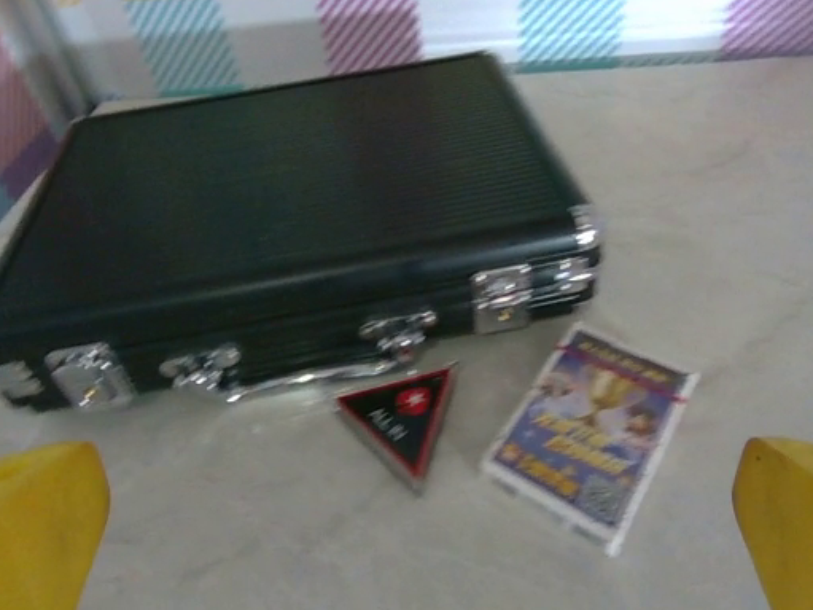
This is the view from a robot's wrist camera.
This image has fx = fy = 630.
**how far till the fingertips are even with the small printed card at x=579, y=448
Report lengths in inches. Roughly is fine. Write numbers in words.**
Five inches

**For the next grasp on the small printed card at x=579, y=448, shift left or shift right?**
Right

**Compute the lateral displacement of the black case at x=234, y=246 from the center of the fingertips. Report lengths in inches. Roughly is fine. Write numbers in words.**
Left: three inches

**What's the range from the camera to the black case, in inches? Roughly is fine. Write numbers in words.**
Twelve inches

